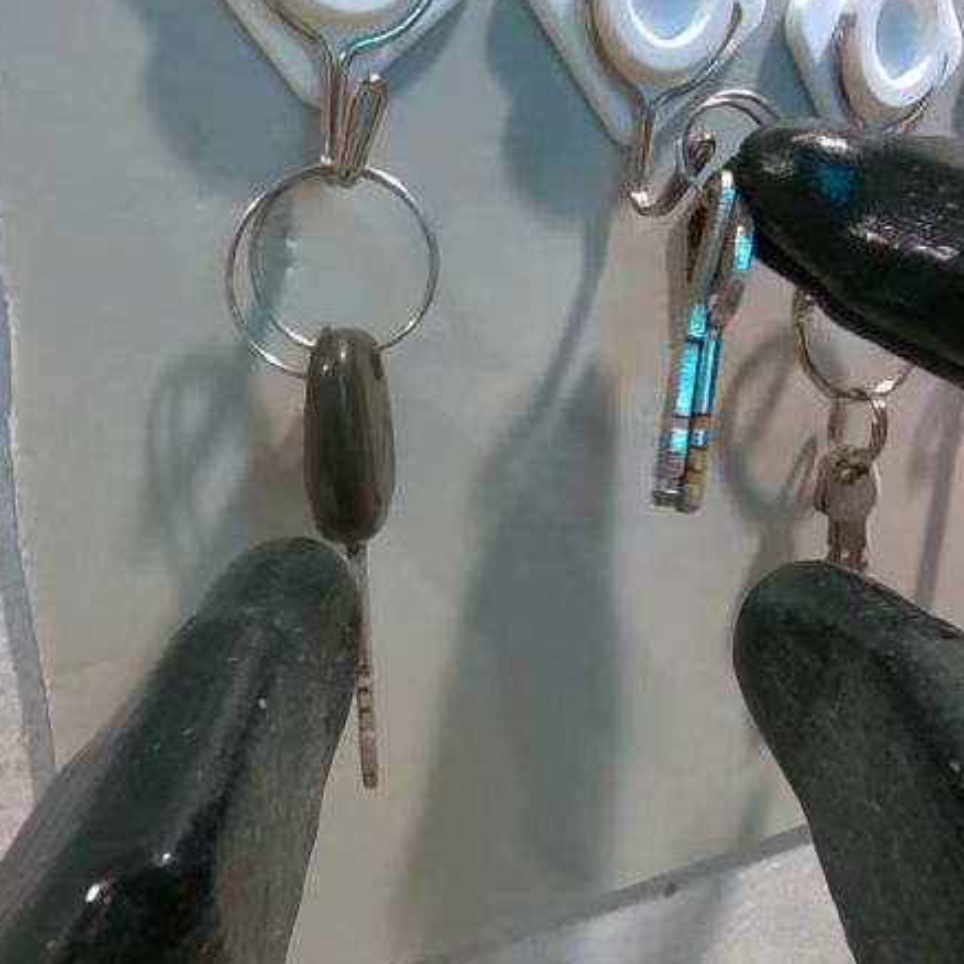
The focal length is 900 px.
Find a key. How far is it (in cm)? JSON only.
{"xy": [846, 489], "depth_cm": 21.3}
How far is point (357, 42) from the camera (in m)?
0.144
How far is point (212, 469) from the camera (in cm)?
15.4
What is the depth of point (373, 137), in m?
0.149
